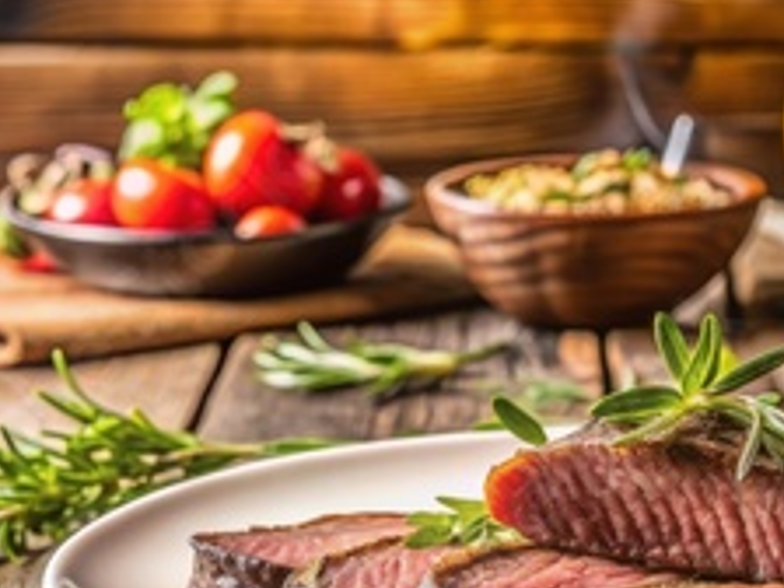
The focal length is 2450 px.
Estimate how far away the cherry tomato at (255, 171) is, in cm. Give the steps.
Edge pixels: (202, 173), (322, 174)
Real size ≈ 14.7 cm
Apparent size = sqrt((322 - 202)^2 + (174 - 173)^2) = 120 px
Distance from the camera = focal length * real size / apparent size = 2450 * 14.7 / 120 = 300.1 cm
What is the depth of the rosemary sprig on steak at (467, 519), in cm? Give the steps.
Edge pixels: (406, 538), (514, 533)
Real size ≈ 7.3 cm
Apparent size = sqrt((514 - 406)^2 + (538 - 533)^2) = 108 px
Distance from the camera = focal length * real size / apparent size = 2450 * 7.3 / 108 = 165.6 cm
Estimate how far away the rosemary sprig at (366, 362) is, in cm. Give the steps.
Edge pixels: (262, 344), (478, 361)
Real size ≈ 23.3 cm
Apparent size = sqrt((478 - 262)^2 + (361 - 344)^2) = 217 px
Distance from the camera = focal length * real size / apparent size = 2450 * 23.3 / 217 = 263.1 cm
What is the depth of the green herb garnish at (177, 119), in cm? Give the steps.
Edge pixels: (122, 109), (234, 109)
Real size ≈ 14.3 cm
Apparent size = 234 - 122 = 112 px
Distance from the camera = focal length * real size / apparent size = 2450 * 14.3 / 112 = 312.8 cm
